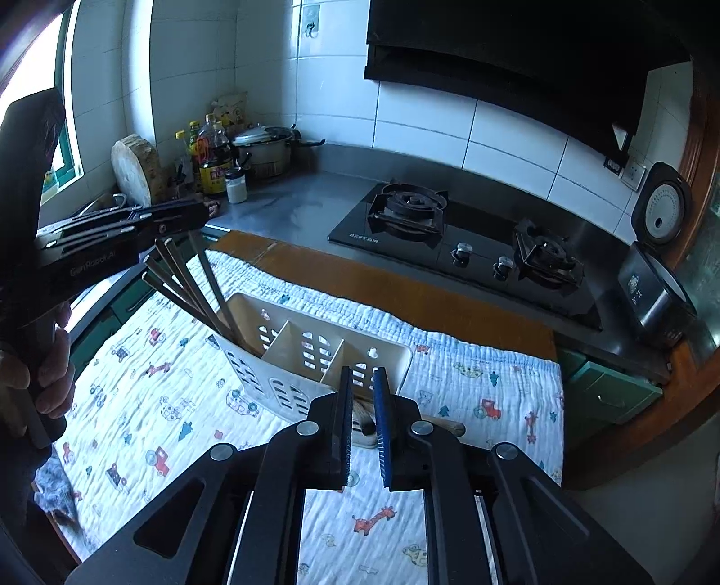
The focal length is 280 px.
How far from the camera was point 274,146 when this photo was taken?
82.1 centimetres

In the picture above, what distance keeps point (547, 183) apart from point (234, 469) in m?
1.065

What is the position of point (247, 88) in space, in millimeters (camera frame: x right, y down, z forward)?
(-475, -928, 837)

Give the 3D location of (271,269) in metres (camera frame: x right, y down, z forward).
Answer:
(-0.176, -0.074, 0.537)

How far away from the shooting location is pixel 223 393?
1.126ft

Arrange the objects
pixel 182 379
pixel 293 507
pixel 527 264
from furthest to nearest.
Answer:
1. pixel 527 264
2. pixel 182 379
3. pixel 293 507

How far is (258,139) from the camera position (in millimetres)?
783

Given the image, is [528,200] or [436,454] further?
[528,200]

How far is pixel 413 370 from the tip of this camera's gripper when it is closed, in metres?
0.283

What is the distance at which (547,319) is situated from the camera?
1.710 feet

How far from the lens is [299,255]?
578mm

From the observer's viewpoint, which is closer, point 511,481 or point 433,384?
point 511,481

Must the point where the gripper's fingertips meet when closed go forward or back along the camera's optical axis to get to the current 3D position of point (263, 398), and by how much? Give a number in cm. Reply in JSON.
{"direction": "forward", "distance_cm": 18.1}

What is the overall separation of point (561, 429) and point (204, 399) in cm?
54.3

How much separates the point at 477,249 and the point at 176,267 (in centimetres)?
68.4

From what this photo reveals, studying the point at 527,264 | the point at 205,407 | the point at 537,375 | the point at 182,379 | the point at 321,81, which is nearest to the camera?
the point at 205,407

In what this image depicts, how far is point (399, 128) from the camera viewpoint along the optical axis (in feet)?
2.670

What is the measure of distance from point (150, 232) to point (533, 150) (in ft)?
3.312

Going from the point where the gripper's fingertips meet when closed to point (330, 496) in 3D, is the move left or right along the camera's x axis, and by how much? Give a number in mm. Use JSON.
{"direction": "left", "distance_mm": 34}

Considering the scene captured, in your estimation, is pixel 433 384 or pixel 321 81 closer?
pixel 433 384

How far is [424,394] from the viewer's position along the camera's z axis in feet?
1.205

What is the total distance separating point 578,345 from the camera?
49.0cm

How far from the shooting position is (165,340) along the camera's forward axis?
390mm

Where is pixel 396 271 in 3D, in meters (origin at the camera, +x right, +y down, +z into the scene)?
(0.081, -0.075, 0.590)

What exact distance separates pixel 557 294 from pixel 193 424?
816mm

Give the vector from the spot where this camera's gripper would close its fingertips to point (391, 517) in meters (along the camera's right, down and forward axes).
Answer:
(0.036, 0.203, 0.117)

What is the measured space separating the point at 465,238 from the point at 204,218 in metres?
0.688
